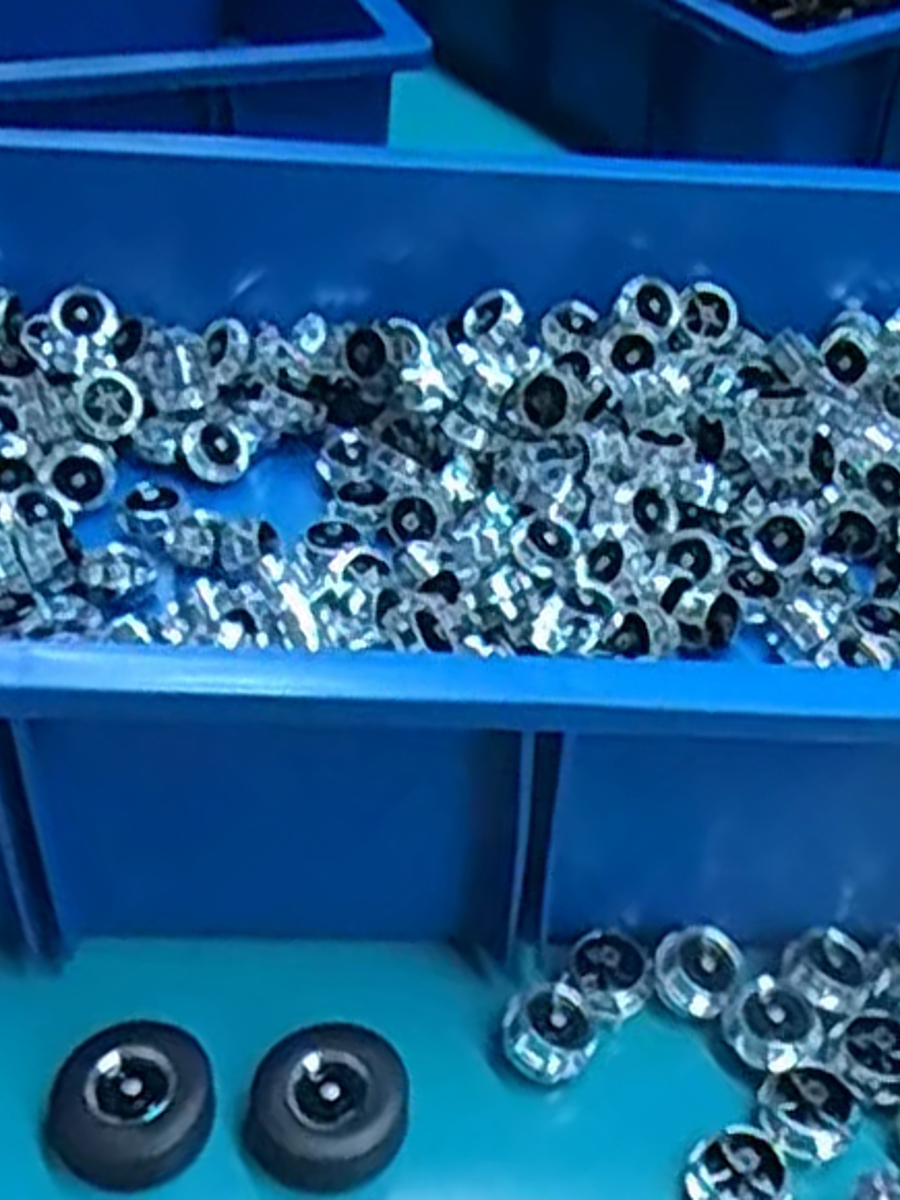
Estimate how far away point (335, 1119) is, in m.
0.349
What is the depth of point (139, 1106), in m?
0.346
